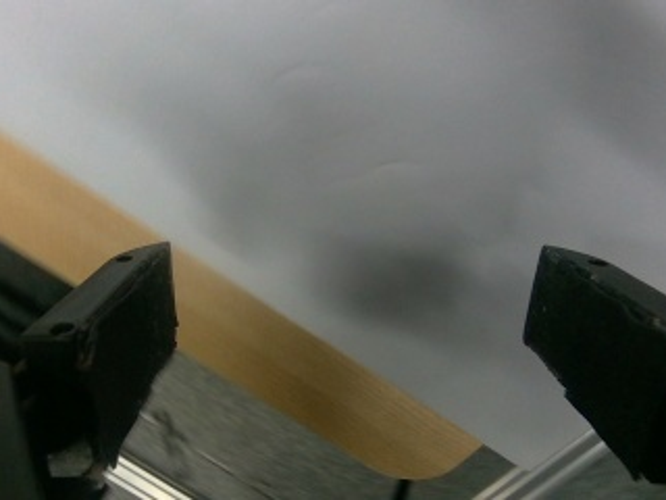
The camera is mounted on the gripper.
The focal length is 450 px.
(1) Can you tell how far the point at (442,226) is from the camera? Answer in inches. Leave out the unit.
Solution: 5
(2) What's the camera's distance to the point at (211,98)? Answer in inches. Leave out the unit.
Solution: 5
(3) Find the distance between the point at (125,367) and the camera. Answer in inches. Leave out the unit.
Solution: 3
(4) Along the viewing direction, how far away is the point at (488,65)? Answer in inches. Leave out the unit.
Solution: 4
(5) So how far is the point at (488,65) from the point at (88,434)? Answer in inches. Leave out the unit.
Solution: 5
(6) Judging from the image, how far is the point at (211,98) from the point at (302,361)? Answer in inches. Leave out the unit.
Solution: 4
